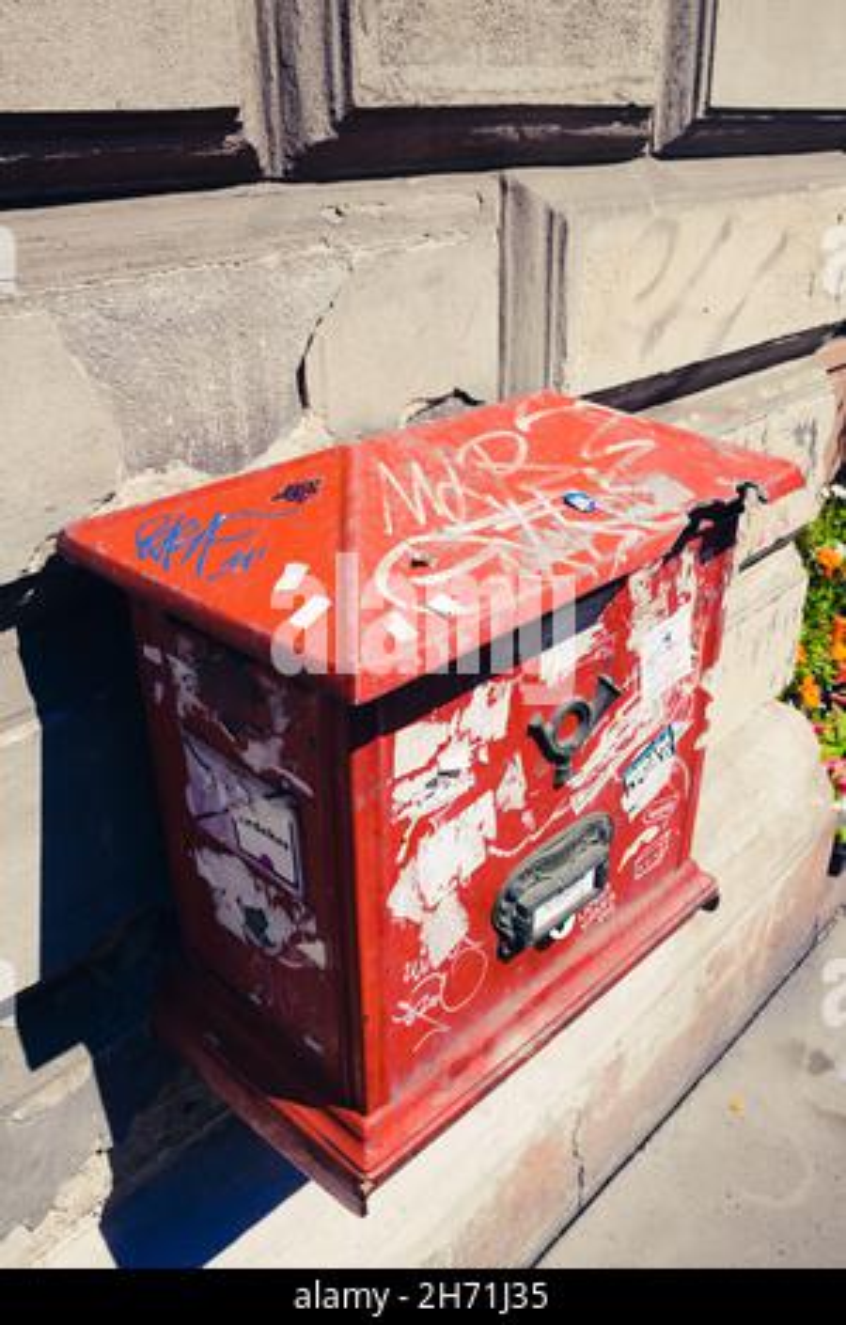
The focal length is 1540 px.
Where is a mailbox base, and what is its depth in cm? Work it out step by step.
Pixel: (415, 1112)
Endpoints: (235, 1112), (714, 903)
Size in pixels = √((714 - 235)² + (1112 - 903)²) = 523 px
Actual size ≈ 44.5 cm
Depth = focal length · actual size / size in pixels = 1540 · 44.5 / 523 = 131.0 cm
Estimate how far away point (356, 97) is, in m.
1.28
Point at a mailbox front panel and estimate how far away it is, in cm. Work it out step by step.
Pixel: (542, 824)
Endpoints: (390, 1095), (695, 542)
Size in pixels = √((695 - 390)² + (1095 - 542)²) = 632 px
Actual size ≈ 52.4 cm
Depth = focal length · actual size / size in pixels = 1540 · 52.4 / 632 = 127.7 cm
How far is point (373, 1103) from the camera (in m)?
1.24
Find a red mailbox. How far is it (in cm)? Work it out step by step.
Pixel: (424, 754)
Endpoints: (283, 1148), (554, 398)
Size in pixels = √((554 - 283)² + (1148 - 398)²) = 797 px
Actual size ≈ 63.5 cm
Depth = focal length · actual size / size in pixels = 1540 · 63.5 / 797 = 122.7 cm
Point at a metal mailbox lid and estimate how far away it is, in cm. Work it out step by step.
Pixel: (421, 534)
Endpoints: (71, 556), (793, 466)
Size in pixels = √((793 - 71)² + (556 - 466)²) = 728 px
Actual size ≈ 54.9 cm
Depth = focal length · actual size / size in pixels = 1540 · 54.9 / 728 = 116.1 cm
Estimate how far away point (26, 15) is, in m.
1.10
